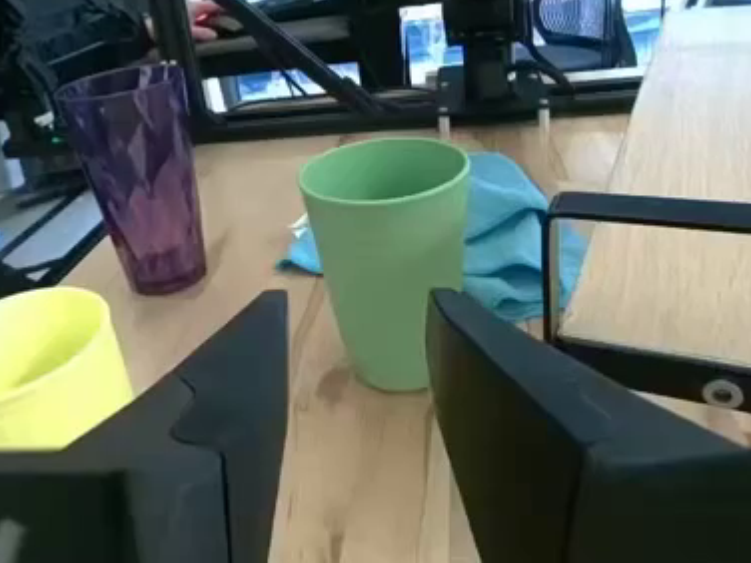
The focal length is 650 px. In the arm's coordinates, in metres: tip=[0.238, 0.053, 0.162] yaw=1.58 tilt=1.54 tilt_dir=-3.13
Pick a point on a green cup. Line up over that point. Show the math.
Green cup: pixel (388, 258)
Going straight down, the gripper lands at: (391, 529)
Error right in the image: about 0.017 m
Error up in the image: about 0.181 m
Image right, in the arm's axes = (cos(yaw), sin(yaw)) = (cos(1.58), sin(1.58)) = (-0.009, 1.000)
Image up, in the arm's axes = (-sin(yaw), cos(yaw)) = (-1.000, -0.009)
Move = error right * image right + error up * image up = 0.017 * (-0.009, 1.000) + 0.181 * (-1.000, -0.009) = (-0.181, 0.015) m
New position = tip + move = (0.238, 0.053) + (-0.181, 0.015) = (0.057, 0.068) m
Length of the move = sqrt((-0.181)^2 + 0.015^2) = 0.182 m
Already lined up (within 0.02 m)? 0.182 >= 0.02, so no
